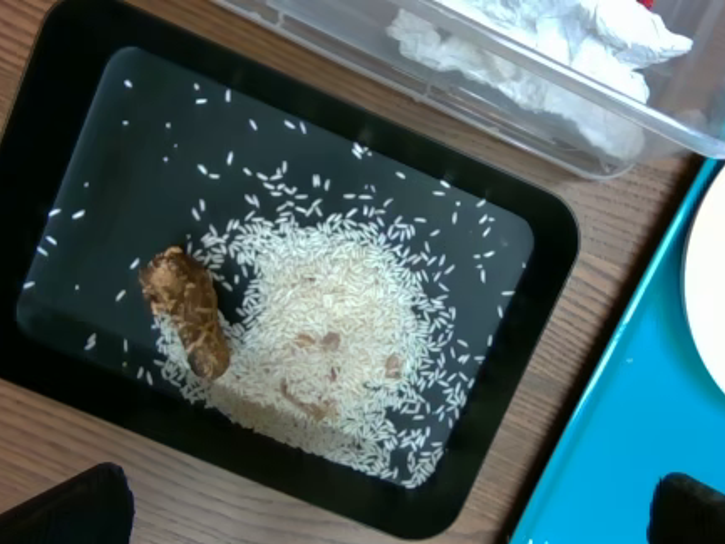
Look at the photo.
- the shallow black tray at x=92, y=27 offset from fingertips: left: 145 mm, up: 77 mm, forward: 221 mm
- end effector tip to the teal tray at x=657, y=425 distance: 264 mm
- the brown scrap at x=174, y=277 distance along gripper axis: 177 mm
